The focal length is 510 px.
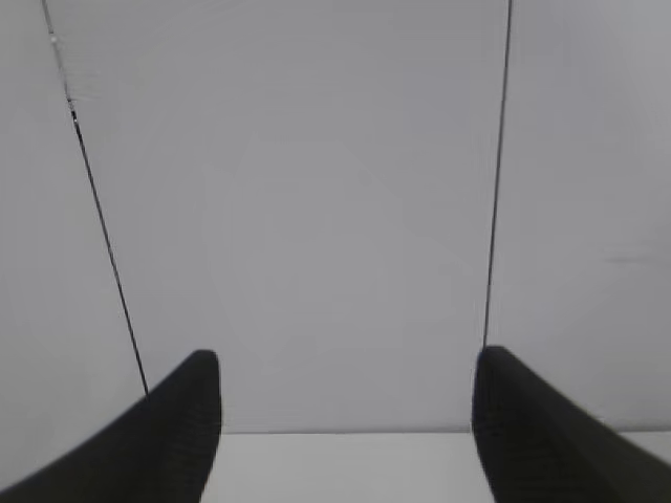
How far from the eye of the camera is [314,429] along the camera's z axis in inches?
25.35

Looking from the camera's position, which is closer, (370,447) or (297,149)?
(297,149)

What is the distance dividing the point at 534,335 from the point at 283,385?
0.292 metres

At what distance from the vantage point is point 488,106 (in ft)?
1.509

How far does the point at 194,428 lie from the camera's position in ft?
0.310

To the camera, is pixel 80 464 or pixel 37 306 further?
pixel 37 306

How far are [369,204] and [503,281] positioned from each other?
0.165 meters

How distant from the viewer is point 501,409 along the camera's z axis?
10.0 cm

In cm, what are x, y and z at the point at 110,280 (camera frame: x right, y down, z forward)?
(-24.3, 5.0, 56.1)

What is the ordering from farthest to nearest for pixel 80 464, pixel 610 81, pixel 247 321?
1. pixel 247 321
2. pixel 610 81
3. pixel 80 464

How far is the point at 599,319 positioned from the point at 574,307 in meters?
0.033

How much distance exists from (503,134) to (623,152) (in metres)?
0.112

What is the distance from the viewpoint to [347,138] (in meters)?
0.480

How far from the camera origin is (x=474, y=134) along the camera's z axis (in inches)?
18.56

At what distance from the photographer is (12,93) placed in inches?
17.01

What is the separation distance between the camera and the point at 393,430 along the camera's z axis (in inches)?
25.08

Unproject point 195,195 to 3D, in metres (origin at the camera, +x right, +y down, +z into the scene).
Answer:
(-0.139, -0.039, 0.514)

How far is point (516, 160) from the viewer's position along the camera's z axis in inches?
18.93

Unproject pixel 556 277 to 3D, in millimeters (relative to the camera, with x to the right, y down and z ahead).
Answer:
(228, 44, 536)

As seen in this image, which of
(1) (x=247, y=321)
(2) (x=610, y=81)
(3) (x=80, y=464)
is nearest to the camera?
(3) (x=80, y=464)

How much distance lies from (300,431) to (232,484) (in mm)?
105

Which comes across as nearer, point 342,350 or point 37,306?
point 37,306

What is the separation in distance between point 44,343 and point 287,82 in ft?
1.071
